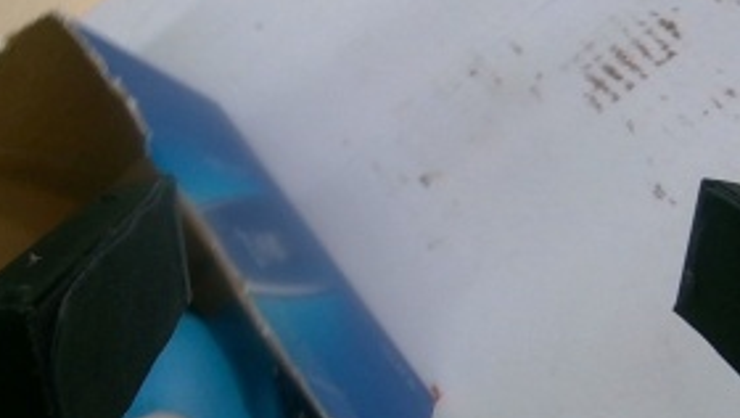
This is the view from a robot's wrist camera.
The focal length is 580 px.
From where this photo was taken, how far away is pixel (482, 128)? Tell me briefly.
Roughly 36.6cm.
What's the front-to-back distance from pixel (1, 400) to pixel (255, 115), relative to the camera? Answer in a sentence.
Depth difference is 32.1cm.
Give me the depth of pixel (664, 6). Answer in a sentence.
The camera is 35.2cm from pixel (664, 6).
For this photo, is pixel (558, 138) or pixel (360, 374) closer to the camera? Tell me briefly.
Pixel (360, 374), I think.
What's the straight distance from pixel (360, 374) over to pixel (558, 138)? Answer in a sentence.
The distance is about 19.4cm.
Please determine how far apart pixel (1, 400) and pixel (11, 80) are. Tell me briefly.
23.2cm or so.
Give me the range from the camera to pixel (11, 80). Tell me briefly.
Somewhere near 25.0cm.
